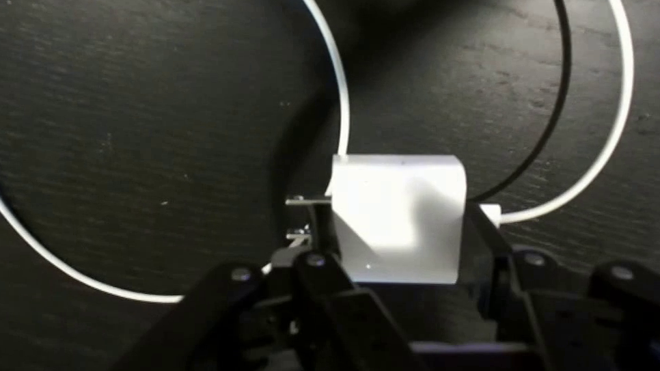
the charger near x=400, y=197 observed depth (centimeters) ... 15.8
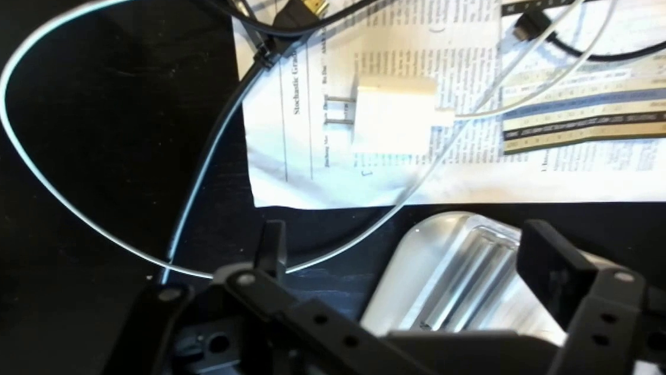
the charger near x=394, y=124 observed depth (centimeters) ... 26.4
